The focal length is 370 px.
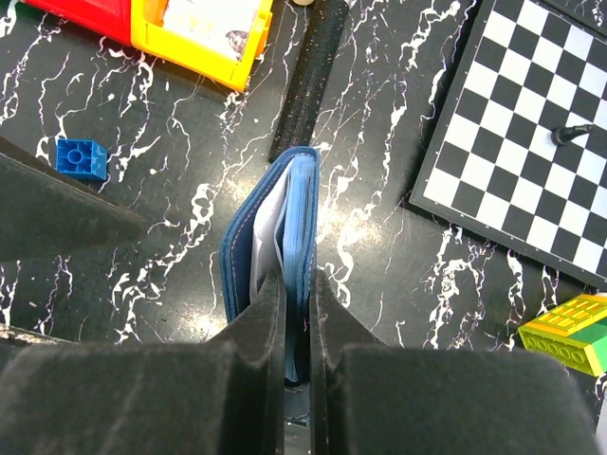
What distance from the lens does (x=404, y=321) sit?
17.43 inches

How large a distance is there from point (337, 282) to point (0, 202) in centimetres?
33.4

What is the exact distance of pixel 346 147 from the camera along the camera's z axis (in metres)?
0.436

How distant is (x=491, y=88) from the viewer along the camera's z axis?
44.7 cm

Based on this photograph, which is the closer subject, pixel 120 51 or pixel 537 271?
pixel 120 51

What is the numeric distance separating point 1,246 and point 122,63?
31.3cm

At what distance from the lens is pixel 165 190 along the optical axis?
0.401 m

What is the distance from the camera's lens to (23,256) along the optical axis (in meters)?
0.162

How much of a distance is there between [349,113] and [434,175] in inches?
4.88

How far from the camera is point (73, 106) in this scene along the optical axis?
0.388 metres

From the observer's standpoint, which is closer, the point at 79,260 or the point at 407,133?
the point at 79,260

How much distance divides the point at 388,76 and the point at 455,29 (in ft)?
0.370

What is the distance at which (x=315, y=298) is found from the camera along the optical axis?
0.111 meters

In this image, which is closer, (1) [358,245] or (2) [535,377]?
(2) [535,377]

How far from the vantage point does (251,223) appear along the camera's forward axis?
0.442 ft

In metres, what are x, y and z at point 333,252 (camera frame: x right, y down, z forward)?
(0.034, 0.025, 0.430)

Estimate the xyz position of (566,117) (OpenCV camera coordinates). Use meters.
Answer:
(0.331, -0.144, 0.464)
